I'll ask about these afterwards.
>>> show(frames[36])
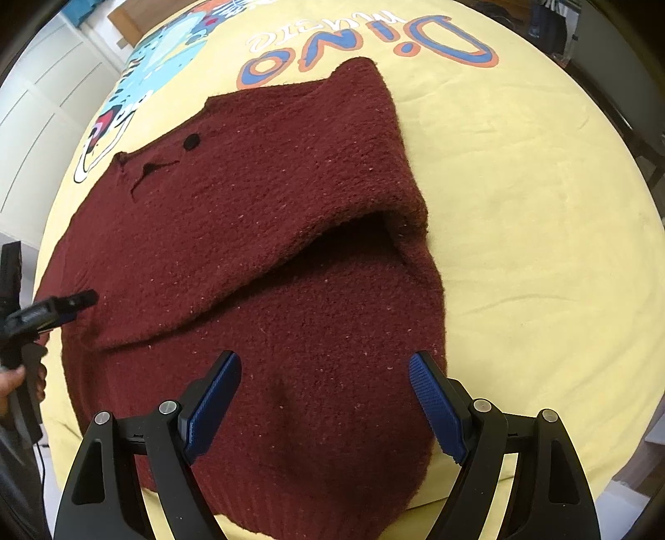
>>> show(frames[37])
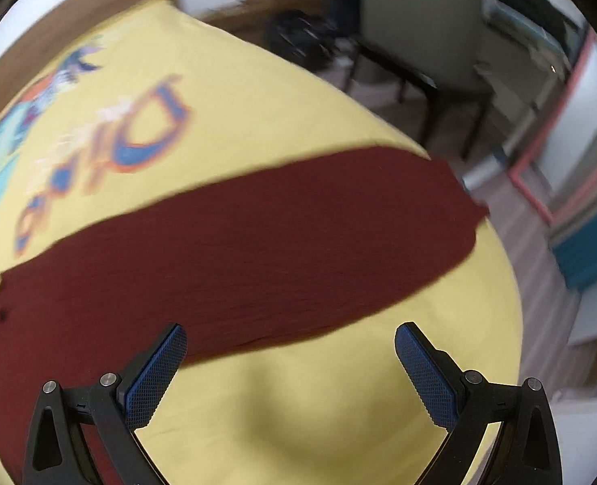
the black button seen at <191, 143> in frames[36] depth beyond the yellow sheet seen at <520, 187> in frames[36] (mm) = 68
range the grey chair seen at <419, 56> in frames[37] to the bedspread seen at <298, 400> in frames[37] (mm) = 852
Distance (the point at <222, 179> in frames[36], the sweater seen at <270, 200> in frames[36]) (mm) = 59
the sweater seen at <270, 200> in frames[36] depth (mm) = 165
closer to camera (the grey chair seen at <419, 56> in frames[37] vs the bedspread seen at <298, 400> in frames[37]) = bedspread
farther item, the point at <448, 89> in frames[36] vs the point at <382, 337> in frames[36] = point at <448, 89> in frames[36]
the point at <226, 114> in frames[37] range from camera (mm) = 264
